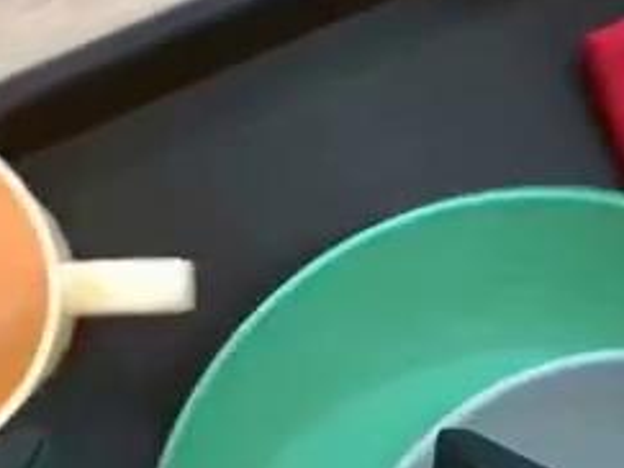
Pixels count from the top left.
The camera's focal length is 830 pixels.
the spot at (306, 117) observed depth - 0.297 metres
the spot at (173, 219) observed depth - 0.285 metres
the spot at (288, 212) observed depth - 0.293 metres
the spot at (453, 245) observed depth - 0.271 metres
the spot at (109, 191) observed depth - 0.281 metres
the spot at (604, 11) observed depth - 0.320 metres
